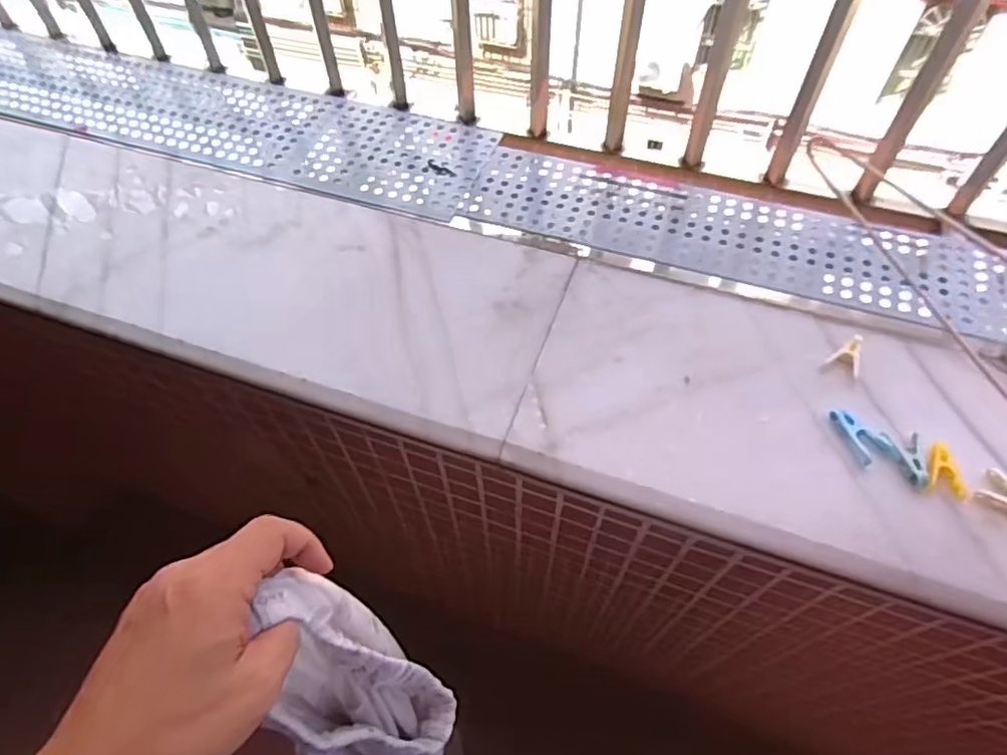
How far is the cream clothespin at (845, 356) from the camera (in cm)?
62.5
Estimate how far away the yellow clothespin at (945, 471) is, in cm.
55.4
